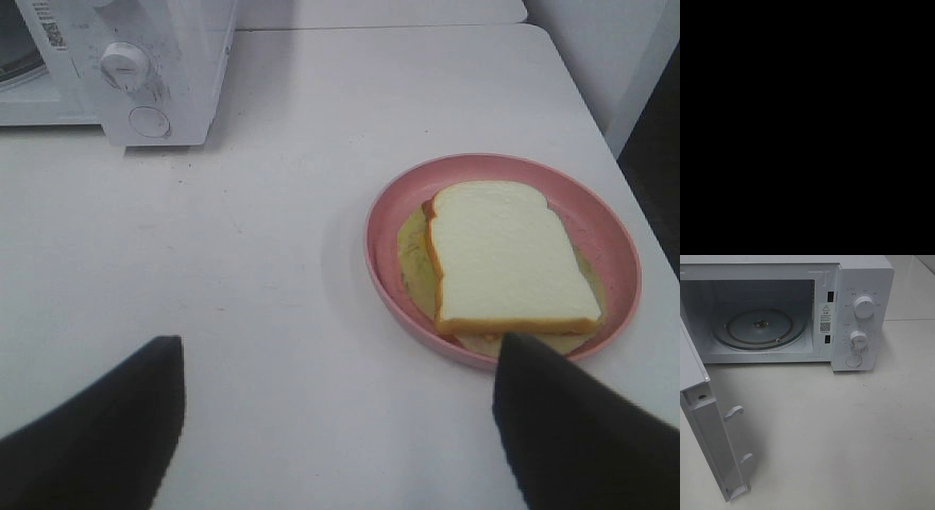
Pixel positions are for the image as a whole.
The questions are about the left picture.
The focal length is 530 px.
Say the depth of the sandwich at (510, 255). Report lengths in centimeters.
38.8 centimeters from the camera.
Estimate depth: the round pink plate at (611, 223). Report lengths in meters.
The round pink plate at (611, 223) sits about 0.437 meters away.
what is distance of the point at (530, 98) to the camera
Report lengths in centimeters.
About 59.2 centimeters.
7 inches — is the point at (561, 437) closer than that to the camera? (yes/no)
yes
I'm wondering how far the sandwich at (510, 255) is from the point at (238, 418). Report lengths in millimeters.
I get 224 millimeters.
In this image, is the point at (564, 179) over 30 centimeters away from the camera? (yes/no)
yes
